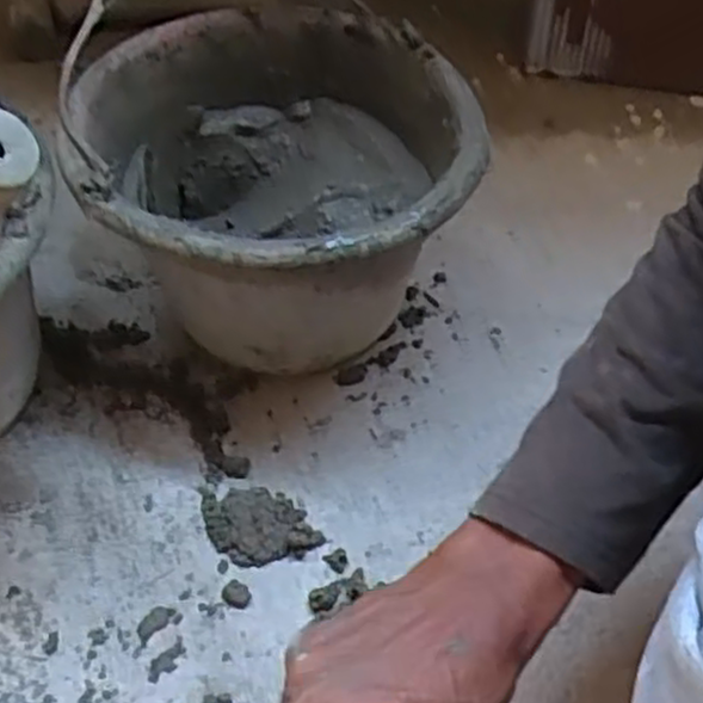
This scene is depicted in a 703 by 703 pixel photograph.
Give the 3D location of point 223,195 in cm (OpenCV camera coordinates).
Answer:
(-9.2, -11.3, 67.9)

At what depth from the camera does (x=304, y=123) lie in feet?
2.204

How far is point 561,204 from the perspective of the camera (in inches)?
29.06

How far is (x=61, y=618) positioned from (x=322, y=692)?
0.249m

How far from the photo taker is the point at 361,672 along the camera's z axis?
338mm

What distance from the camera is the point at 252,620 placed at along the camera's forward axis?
1.703 feet

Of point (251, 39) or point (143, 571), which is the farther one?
point (251, 39)

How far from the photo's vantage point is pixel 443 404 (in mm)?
612

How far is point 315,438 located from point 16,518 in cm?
19.1

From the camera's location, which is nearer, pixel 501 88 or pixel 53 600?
pixel 53 600

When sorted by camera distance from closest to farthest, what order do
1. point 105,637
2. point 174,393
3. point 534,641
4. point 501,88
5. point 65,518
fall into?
point 534,641 → point 105,637 → point 65,518 → point 174,393 → point 501,88

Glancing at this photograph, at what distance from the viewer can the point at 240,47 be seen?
66.3 centimetres

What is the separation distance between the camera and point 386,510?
564mm

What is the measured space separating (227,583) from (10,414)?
0.592ft

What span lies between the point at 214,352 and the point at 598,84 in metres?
0.466

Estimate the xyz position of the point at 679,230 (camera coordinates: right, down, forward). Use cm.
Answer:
(14.6, -5.4, 40.5)

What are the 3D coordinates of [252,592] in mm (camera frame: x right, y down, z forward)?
(-58, 141, 529)

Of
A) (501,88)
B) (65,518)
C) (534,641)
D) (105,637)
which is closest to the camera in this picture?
(534,641)

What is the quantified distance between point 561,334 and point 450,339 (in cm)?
8.0

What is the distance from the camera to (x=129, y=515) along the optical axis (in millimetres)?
567

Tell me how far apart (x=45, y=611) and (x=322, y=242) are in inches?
10.39

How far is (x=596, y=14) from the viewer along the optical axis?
828 mm
